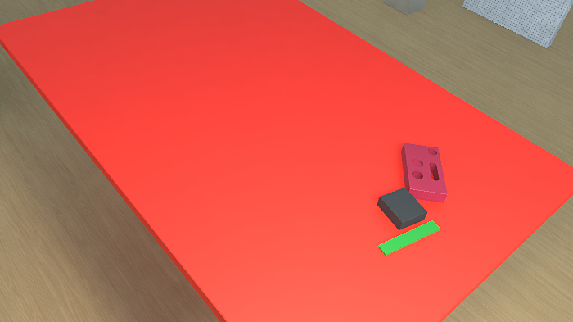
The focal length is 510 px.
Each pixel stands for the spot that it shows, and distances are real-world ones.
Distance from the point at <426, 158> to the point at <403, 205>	16.8cm
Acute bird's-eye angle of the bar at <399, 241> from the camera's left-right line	31 deg
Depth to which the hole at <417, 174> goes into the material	1.4cm
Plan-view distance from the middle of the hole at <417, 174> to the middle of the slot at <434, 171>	4.4cm
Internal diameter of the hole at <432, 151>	2.3cm
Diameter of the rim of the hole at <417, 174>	2.6cm
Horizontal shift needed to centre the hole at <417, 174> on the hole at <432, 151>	9.5cm
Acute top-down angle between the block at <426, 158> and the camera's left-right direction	85 deg
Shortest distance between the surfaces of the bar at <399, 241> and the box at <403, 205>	1.0cm
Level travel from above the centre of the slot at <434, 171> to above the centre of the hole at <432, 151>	6.6cm
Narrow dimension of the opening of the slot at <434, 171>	1.7cm
